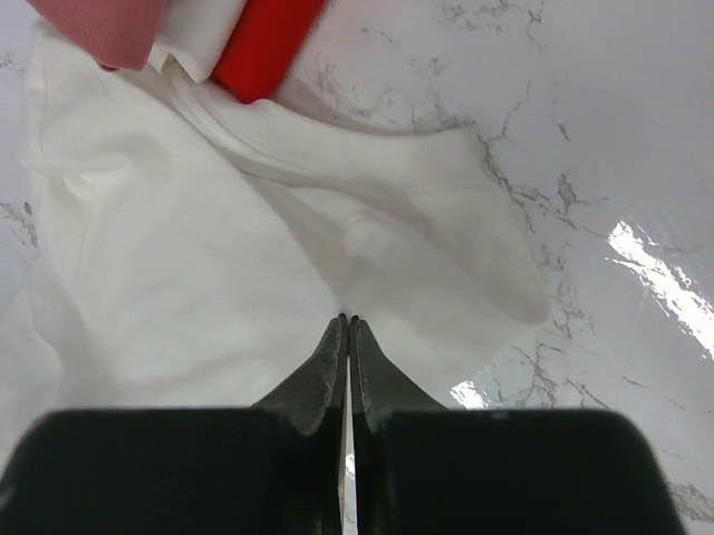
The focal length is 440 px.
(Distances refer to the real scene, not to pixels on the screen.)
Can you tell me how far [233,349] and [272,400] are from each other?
0.148 meters

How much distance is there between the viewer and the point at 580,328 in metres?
0.162

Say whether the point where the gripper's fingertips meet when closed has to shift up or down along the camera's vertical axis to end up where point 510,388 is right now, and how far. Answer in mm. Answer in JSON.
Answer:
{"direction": "down", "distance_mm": 28}

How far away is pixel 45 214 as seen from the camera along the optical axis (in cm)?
25.8

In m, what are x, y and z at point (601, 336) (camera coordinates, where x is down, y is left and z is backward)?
(0.025, -0.091, -0.160)

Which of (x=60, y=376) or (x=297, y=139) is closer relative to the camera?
(x=297, y=139)

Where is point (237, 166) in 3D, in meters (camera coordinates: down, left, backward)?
(-0.047, 0.055, -0.202)

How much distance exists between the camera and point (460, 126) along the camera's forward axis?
16.9 centimetres

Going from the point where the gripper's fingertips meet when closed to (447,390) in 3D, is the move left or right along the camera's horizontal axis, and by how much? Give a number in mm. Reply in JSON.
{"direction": "right", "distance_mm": 42}

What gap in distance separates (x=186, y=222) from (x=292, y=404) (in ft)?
0.533

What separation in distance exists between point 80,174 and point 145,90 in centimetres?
6.7

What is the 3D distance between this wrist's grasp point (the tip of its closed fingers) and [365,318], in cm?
3.8

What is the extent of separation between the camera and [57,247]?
26.0 centimetres

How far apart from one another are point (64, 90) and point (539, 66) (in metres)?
0.237

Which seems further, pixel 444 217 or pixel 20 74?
pixel 20 74

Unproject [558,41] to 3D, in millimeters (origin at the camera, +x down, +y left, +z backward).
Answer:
(-80, -71, -151)

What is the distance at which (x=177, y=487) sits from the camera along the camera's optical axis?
31mm

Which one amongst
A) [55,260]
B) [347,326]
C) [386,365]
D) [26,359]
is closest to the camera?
[386,365]

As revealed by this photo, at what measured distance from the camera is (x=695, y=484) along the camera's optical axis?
6.07 inches

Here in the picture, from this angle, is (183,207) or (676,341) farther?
(183,207)

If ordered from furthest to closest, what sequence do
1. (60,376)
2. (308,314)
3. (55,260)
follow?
(60,376), (55,260), (308,314)

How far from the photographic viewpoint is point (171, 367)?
0.240 metres

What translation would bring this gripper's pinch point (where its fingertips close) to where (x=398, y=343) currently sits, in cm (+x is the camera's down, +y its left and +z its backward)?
(1.1, -2.0, -3.5)

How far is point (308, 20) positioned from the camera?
0.590 feet

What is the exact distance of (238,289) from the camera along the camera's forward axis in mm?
212

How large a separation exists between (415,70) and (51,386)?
0.320 metres

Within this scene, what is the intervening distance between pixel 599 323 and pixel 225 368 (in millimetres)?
173
